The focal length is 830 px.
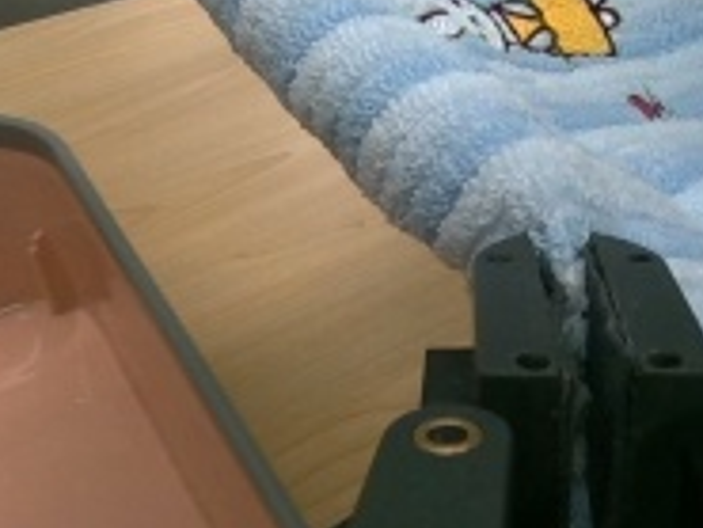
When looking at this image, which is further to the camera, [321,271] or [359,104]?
[321,271]

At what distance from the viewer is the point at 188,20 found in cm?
51.0

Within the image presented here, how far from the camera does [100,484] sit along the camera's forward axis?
0.295m

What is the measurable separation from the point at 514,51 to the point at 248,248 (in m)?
0.228

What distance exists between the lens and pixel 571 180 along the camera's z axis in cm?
12.0

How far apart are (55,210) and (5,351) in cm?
6.4

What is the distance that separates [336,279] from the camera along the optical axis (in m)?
0.362

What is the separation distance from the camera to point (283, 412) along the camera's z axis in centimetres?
31.5

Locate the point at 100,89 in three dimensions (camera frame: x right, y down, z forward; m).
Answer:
(-0.131, -0.093, 0.460)

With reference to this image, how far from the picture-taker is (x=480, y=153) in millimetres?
120

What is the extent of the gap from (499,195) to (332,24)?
4.4 centimetres

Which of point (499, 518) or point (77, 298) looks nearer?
point (499, 518)

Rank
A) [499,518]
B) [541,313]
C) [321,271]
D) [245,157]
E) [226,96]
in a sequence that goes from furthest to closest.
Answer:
1. [226,96]
2. [245,157]
3. [321,271]
4. [541,313]
5. [499,518]

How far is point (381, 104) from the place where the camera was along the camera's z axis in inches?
5.05

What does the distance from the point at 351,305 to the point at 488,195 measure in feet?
0.772

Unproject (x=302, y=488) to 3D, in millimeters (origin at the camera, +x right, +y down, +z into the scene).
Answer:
(-16, 78, 293)

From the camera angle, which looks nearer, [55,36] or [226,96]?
[226,96]

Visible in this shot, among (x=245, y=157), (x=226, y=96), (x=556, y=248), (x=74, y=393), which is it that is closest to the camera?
(x=556, y=248)

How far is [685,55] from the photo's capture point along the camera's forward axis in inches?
6.59

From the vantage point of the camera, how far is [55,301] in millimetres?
340

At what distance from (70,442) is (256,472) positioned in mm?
130

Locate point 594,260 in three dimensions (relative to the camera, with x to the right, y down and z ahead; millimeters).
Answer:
(30, 0, 100)

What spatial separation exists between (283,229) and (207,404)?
0.564 feet
